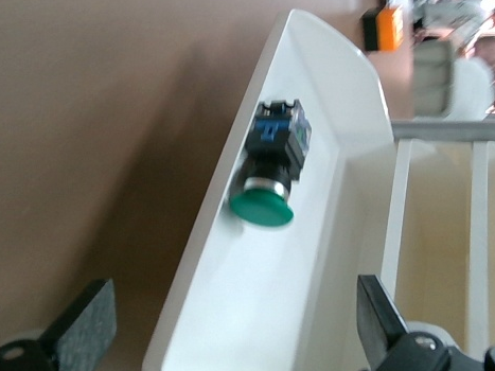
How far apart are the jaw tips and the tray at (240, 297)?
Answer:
About 12.1 centimetres.
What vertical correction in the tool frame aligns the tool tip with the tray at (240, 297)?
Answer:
5.9 centimetres down.
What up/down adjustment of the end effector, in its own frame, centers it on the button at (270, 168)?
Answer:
3.2 centimetres up.
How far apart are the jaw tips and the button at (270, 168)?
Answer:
About 9.4 centimetres.
